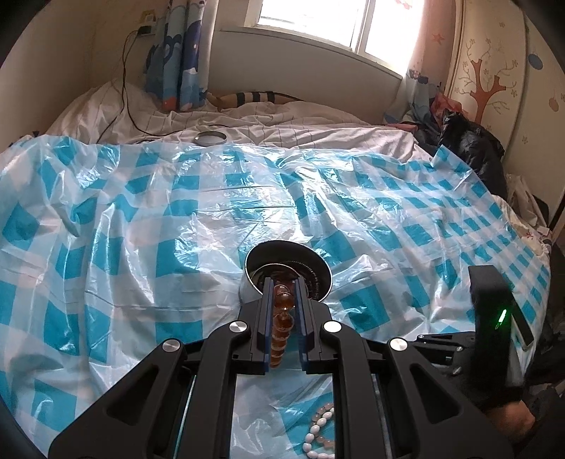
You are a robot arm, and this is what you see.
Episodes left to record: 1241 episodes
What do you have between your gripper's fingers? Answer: A string of brown beads
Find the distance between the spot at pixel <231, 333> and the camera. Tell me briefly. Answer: Somewhere near 7.3 centimeters.
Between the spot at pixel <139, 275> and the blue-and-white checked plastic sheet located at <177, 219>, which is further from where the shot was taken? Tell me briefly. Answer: The blue-and-white checked plastic sheet located at <177, 219>.
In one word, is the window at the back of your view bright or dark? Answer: Bright
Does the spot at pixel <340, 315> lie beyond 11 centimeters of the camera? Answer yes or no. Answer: yes
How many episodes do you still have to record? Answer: 1241 episodes
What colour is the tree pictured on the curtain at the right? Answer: The tree is orange-brown.
